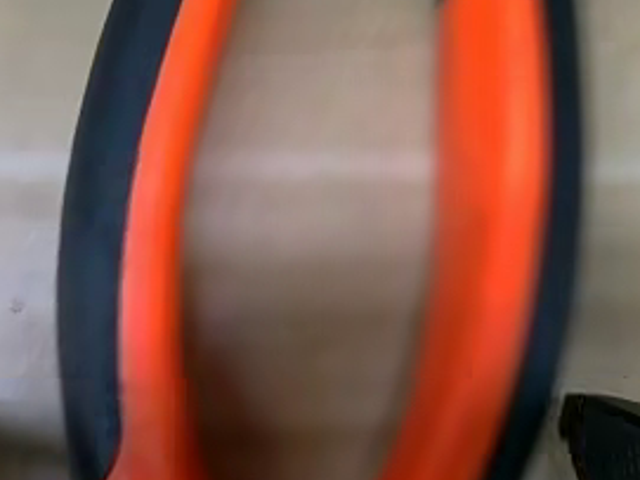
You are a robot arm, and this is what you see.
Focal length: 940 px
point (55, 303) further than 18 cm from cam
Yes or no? no
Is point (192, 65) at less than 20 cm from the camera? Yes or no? yes
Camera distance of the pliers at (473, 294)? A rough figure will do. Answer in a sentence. Seen from the camera, the pliers at (473, 294) lies at a depth of 10 cm.
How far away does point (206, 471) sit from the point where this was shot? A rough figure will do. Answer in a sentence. The distance from the camera to point (206, 471) is 10 cm.
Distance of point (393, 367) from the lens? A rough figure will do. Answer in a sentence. Looking through the camera, point (393, 367) is about 11 cm away.
